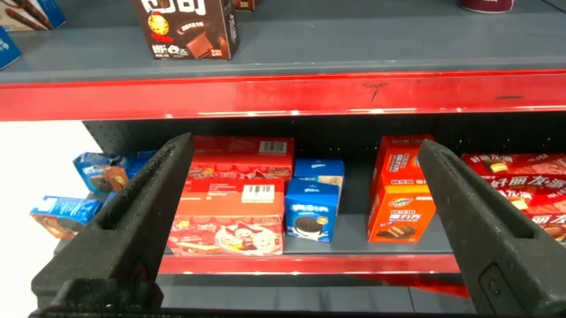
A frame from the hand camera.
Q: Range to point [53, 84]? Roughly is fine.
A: 12 in
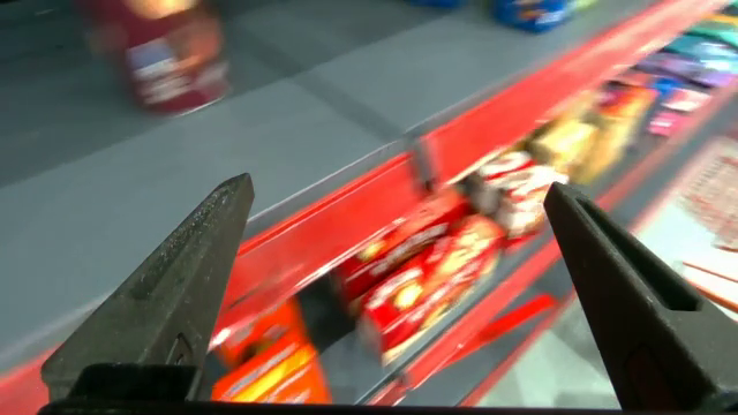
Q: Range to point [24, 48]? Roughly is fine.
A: 14 in
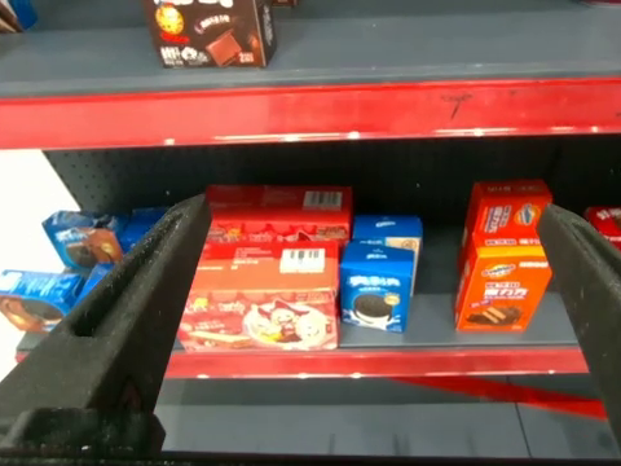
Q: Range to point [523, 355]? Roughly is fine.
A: 23 in
